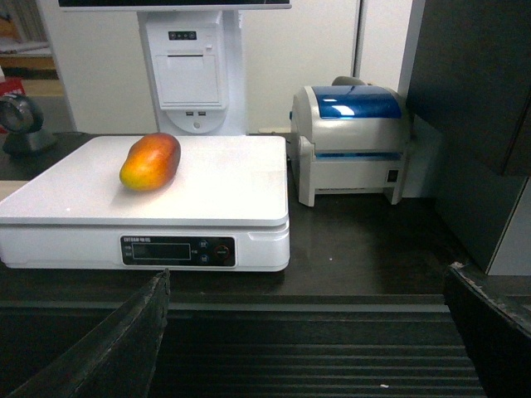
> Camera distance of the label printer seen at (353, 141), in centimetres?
Around 50.8 centimetres.
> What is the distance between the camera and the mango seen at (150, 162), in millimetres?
Around 404 millimetres.
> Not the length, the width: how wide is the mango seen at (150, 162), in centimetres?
Around 6.0 centimetres.
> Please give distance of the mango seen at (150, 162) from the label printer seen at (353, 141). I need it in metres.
Around 0.292 metres.
